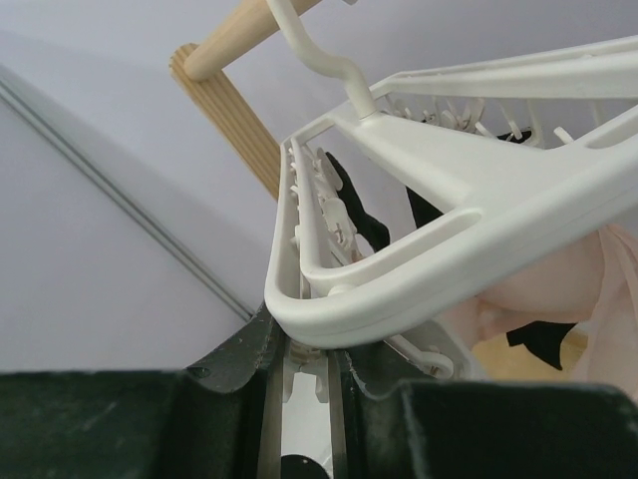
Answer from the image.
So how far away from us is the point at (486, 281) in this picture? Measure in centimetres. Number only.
9.2

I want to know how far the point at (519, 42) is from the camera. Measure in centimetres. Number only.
42.0

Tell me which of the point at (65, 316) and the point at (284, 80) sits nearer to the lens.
point at (284, 80)

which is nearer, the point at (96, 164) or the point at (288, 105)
point at (288, 105)

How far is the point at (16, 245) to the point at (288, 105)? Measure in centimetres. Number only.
60.8

